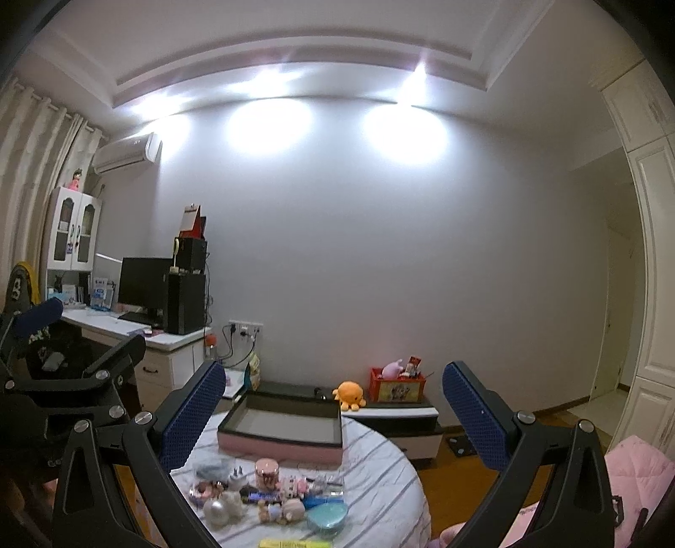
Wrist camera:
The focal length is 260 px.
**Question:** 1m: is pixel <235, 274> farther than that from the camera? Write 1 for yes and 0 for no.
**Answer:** 1

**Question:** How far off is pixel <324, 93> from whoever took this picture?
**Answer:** It's about 1.61m away.

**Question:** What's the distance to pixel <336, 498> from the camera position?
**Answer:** It's about 0.35m away.

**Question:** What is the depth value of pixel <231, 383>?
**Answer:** 1.41m from the camera.

